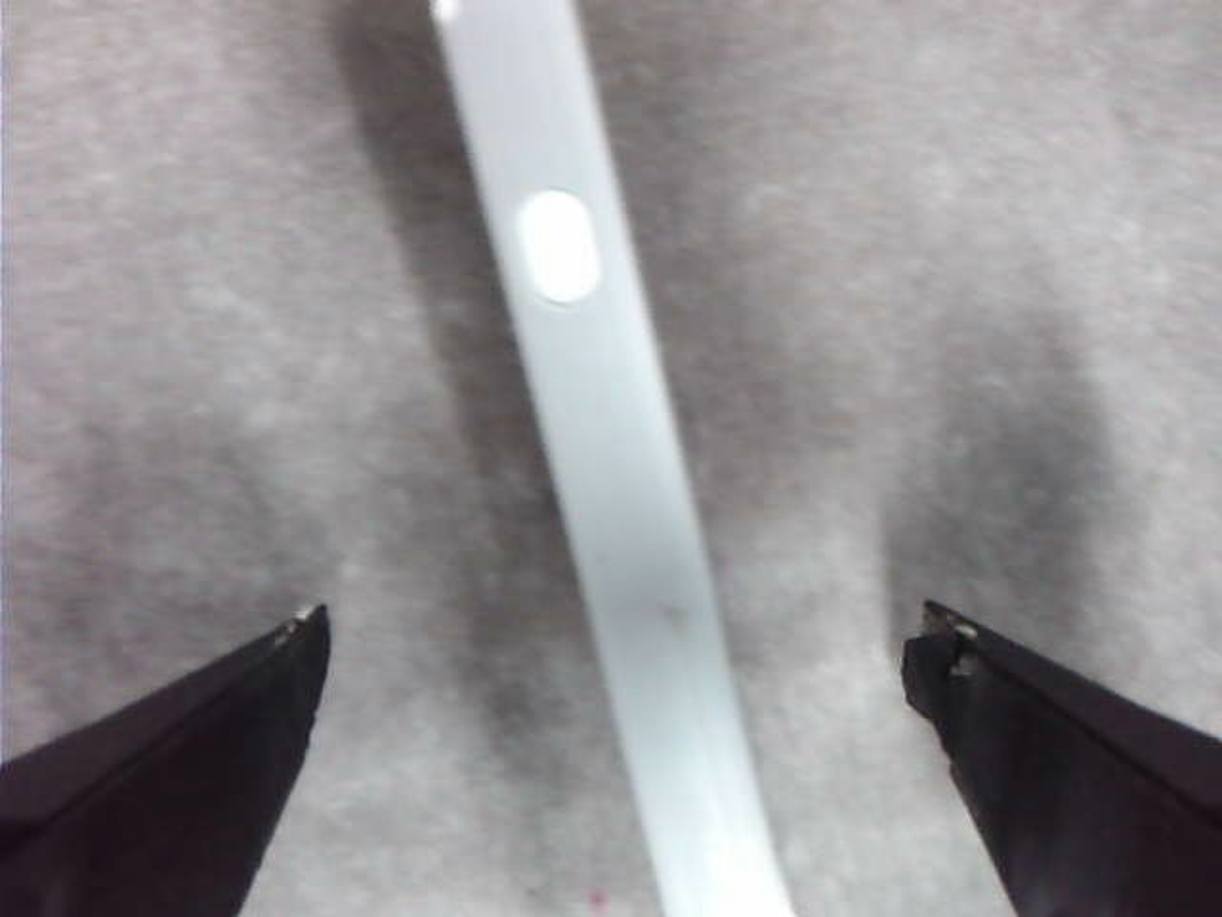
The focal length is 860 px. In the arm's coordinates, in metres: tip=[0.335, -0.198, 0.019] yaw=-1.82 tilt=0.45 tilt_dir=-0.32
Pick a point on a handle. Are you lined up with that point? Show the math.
Handle: pixel (608, 440)
Going straight down, the gripper lands at: (624, 635)
Gap right in the image ≈ -0.002 m
Gap up in the image ≈ 0.029 m
Image right, in the arm's axes = (cos(yaw), sin(yaw)) = (cos(-1.82), sin(-1.82)) = (-0.247, -0.969)
Image up, in the arm's axes = (-sin(yaw), cos(yaw)) = (0.969, -0.247)
Move = gap right × image right + gap up × image up = -0.002 × (-0.247, -0.969) + 0.029 × (0.969, -0.247) = (0.029, -0.005) m
Goal = tip + move = (0.335, -0.198) + (0.029, -0.005) = (0.364, -0.203) m
Distance to move = √(0.029² + (-0.005)²) = 0.029 m
Lined up (within 0.02 m)? 0.029 ≥ 0.02, so no
